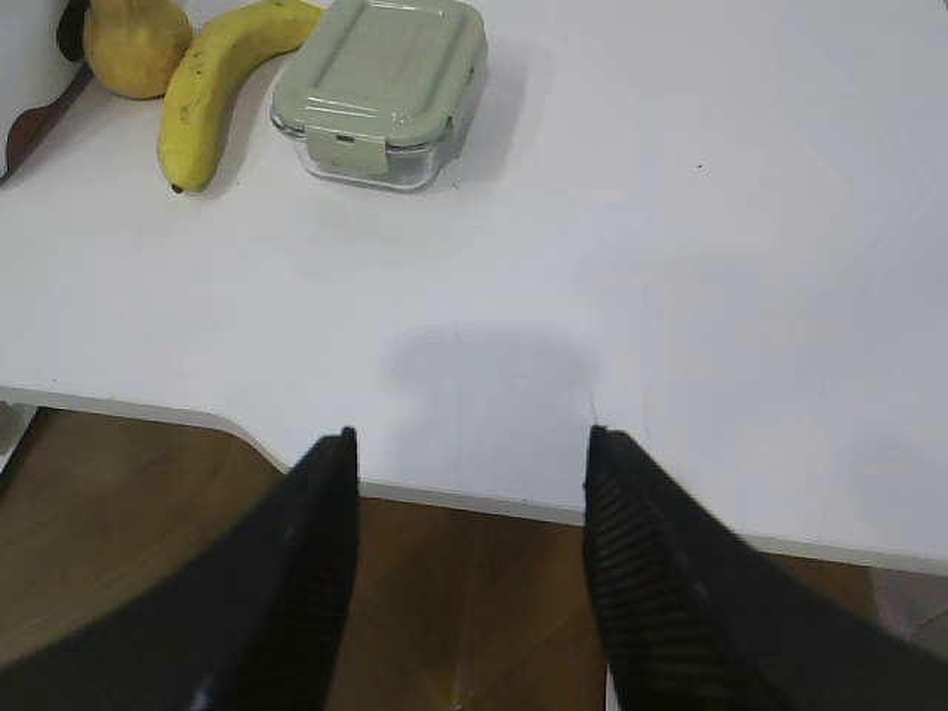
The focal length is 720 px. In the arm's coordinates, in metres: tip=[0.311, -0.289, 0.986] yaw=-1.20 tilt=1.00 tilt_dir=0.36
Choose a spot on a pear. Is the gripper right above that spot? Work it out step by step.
Pear: at (138, 40)
Spot straight below the gripper: (455, 669)
Gap right in the image ≈ -0.196 m
Gap up in the image ≈ 0.354 m
Image right, in the arm's axes = (cos(yaw), sin(yaw)) = (cos(-1.20), sin(-1.20)) = (0.362, -0.932)
Image up, in the arm's axes = (-sin(yaw), cos(yaw)) = (0.932, 0.362)
Move = gap right × image right + gap up × image up = -0.196 × (0.362, -0.932) + 0.354 × (0.932, 0.362) = (0.259, 0.311) m
Target = tip + move = (0.311, -0.289) + (0.259, 0.311) = (0.570, 0.022) m
Distance to move = √(0.259² + 0.311²) = 0.405 m
Lined up (within 0.02 m)? 0.405 ≥ 0.02, so no
